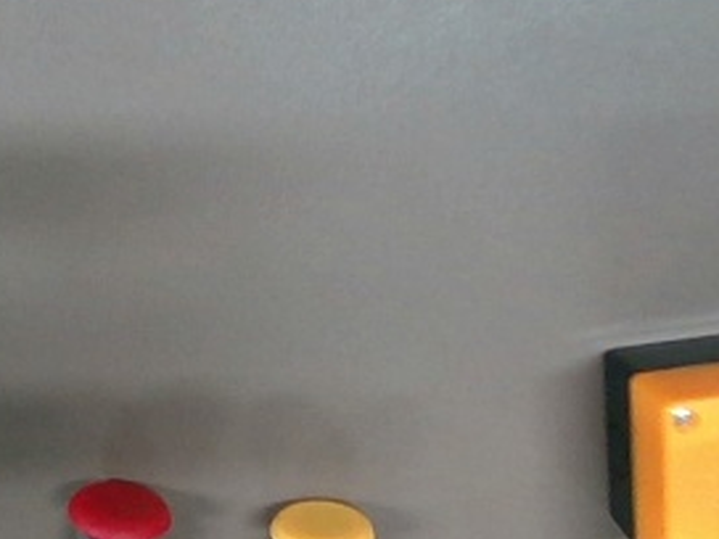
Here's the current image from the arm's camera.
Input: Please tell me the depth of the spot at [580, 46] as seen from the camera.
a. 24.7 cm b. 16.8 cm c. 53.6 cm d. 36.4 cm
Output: d
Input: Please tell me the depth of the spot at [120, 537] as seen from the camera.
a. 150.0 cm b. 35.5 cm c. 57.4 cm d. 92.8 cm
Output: b
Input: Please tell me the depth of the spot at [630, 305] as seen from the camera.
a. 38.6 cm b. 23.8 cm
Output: a
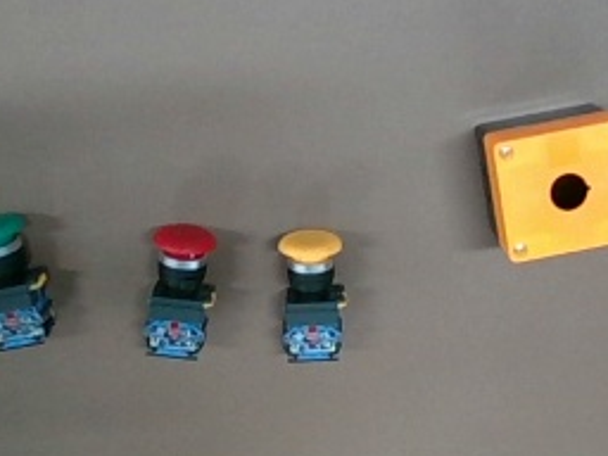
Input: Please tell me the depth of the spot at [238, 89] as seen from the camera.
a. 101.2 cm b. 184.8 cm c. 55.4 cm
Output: c
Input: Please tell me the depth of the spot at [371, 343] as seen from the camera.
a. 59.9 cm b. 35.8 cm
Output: a
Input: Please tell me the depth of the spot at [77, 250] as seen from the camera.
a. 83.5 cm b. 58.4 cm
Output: b
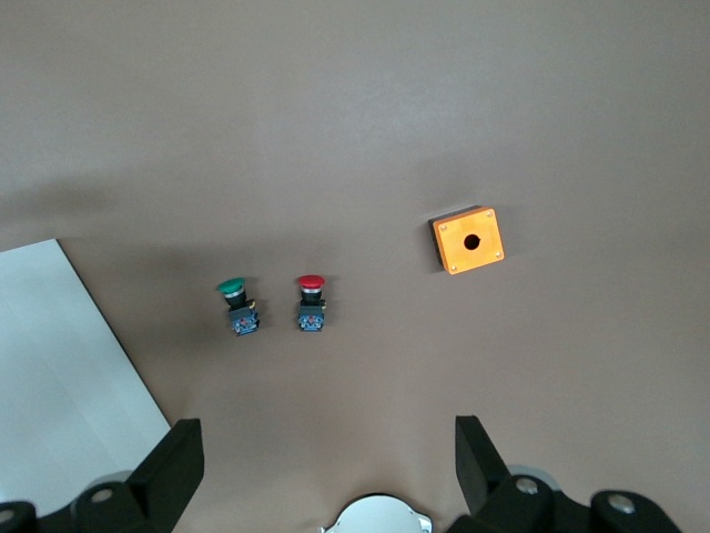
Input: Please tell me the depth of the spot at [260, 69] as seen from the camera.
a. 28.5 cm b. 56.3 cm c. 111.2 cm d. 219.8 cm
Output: b
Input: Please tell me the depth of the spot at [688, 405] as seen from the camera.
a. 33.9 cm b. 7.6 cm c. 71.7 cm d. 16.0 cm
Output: c
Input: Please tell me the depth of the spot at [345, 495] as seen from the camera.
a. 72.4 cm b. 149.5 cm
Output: a
